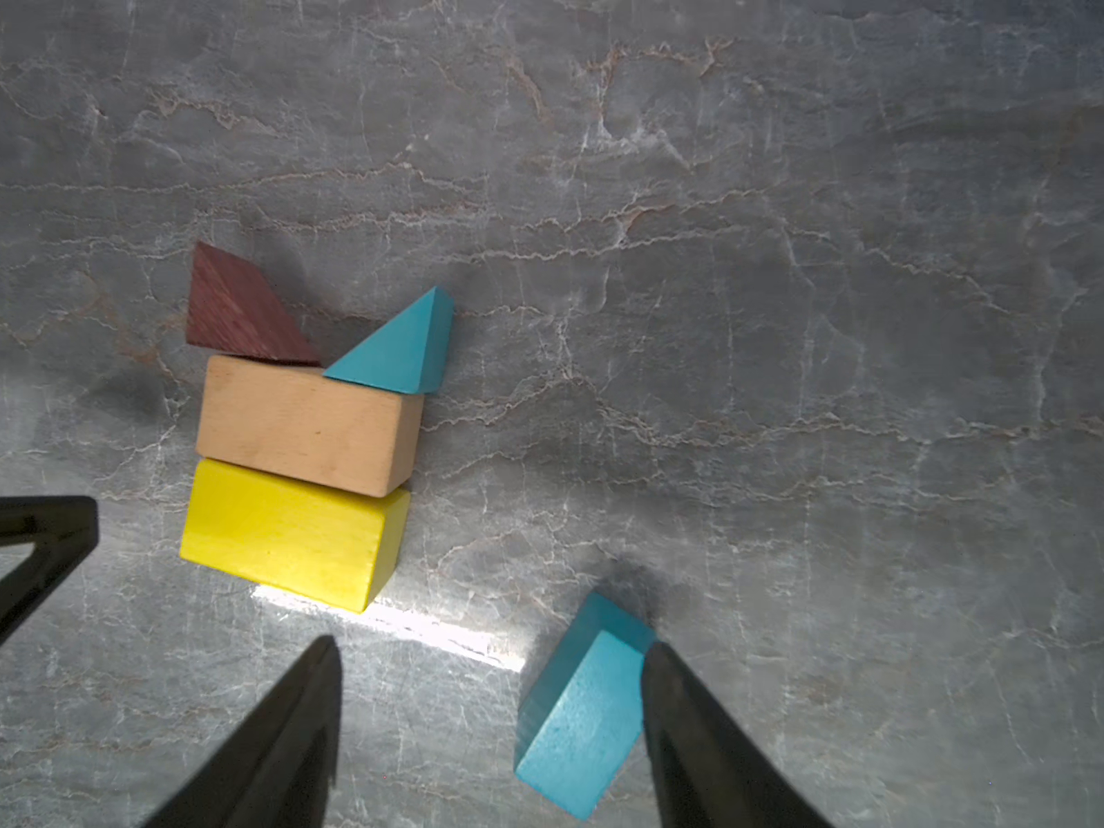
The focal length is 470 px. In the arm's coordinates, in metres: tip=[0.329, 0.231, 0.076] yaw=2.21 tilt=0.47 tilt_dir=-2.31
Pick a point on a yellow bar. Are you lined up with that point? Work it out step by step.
Yellow bar: pixel (290, 531)
Where the gripper would land: (506, 559)
Offset right in the image ≈ -0.062 m
Offset up in the image ≈ 0.015 m
Image right, in the arm's axes = (cos(yaw), sin(yaw)) = (cos(2.21), sin(2.21)) = (-0.597, 0.803)
Image up, in the arm's axes = (-sin(yaw), cos(yaw)) = (-0.803, -0.597)
Move = offset right × image right + offset up × image up = -0.062 × (-0.597, 0.803) + 0.015 × (-0.803, -0.597) = (0.025, -0.059) m
Target = tip + move = (0.329, 0.231) + (0.025, -0.059) = (0.354, 0.172) m
Distance to move = √(0.025² + (-0.059)²) = 0.064 m
Lined up (within 0.02 m)? 0.064 ≥ 0.02, so no
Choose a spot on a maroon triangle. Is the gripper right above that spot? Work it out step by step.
Maroon triangle: pixel (243, 316)
Where the gripper would land: (506, 559)
Offset right in the image ≈ -0.078 m
Offset up in the image ≈ 0.075 m
Image right, in the arm's axes = (cos(yaw), sin(yaw)) = (cos(2.21), sin(2.21)) = (-0.597, 0.803)
Image up, in the arm's axes = (-sin(yaw), cos(yaw)) = (-0.803, -0.597)
Move = offset right × image right + offset up × image up = -0.078 × (-0.597, 0.803) + 0.075 × (-0.803, -0.597) = (-0.014, -0.107) m
Target = tip + move = (0.329, 0.231) + (-0.014, -0.107) = (0.315, 0.124) m
Distance to move = √((-0.014)² + (-0.107)²) = 0.108 m
Lined up (within 0.02 m)? 0.108 ≥ 0.02, so no
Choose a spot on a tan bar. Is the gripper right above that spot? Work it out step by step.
Tan bar: pixel (307, 427)
Where the gripper would land: (506, 559)
Offset right in the image ≈ -0.057 m
Offset up in the image ≈ 0.044 m
Image right, in the arm's axes = (cos(yaw), sin(yaw)) = (cos(2.21), sin(2.21)) = (-0.597, 0.803)
Image up, in the arm's axes = (-sin(yaw), cos(yaw)) = (-0.803, -0.597)
Move = offset right × image right + offset up × image up = -0.057 × (-0.597, 0.803) + 0.044 × (-0.803, -0.597) = (-0.001, -0.072) m
Target = tip + move = (0.329, 0.231) + (-0.001, -0.072) = (0.328, 0.159) m
Distance to move = √((-0.001)² + (-0.072)²) = 0.072 m
Lined up (within 0.02 m)? 0.072 ≥ 0.02, so no
